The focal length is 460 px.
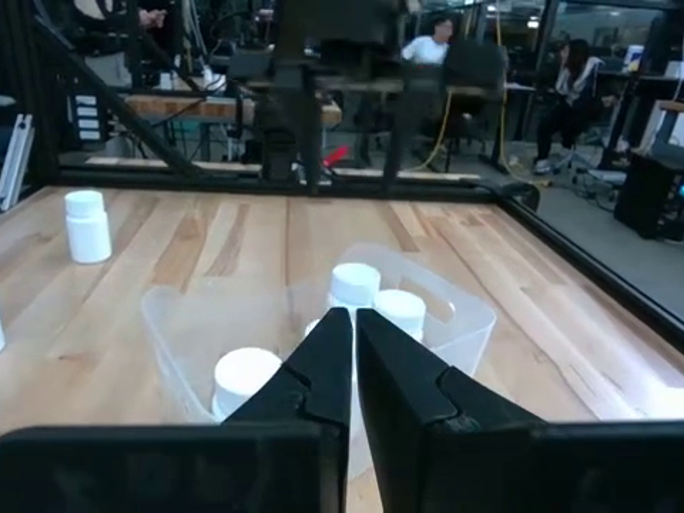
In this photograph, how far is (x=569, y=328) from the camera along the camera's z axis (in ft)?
1.48

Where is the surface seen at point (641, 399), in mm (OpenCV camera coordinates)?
(229, 110, 366)

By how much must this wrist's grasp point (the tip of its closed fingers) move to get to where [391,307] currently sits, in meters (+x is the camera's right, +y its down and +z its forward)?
(0.026, 0.014, 0.193)

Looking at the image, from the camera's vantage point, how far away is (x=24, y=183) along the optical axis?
0.68 m

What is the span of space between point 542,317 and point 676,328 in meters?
0.11

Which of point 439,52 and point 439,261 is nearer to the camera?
point 439,52

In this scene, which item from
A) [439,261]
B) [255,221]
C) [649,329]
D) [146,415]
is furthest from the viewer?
[255,221]

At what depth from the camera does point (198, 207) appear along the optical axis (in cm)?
67.1

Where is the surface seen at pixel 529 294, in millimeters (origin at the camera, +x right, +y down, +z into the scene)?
(201, 41, 511)

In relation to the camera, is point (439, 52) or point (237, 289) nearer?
point (439, 52)

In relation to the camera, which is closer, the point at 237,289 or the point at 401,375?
the point at 401,375

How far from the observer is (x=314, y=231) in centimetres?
62.2

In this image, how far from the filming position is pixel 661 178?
126.94 inches

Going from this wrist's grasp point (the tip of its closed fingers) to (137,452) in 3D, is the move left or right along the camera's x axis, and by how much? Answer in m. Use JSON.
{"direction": "left", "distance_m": 0.020}

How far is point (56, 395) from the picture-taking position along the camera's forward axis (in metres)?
0.31

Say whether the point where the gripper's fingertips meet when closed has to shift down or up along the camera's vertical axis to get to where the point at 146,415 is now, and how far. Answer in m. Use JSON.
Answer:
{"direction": "down", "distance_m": 0.088}

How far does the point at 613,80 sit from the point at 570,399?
443.8 cm

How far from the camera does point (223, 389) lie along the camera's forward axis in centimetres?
22.7

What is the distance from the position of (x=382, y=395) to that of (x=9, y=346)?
0.38m

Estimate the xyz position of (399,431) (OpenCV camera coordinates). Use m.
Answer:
(0.009, 0.027, 0.072)

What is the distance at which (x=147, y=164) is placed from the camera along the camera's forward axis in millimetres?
769

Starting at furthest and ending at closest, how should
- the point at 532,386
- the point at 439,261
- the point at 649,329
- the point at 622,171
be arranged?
the point at 622,171, the point at 439,261, the point at 649,329, the point at 532,386

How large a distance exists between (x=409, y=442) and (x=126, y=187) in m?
0.75

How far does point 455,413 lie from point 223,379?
190mm

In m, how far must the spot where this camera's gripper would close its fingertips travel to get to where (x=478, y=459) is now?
0.06

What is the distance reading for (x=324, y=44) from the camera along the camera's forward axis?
0.30 m

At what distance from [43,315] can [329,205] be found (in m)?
0.42
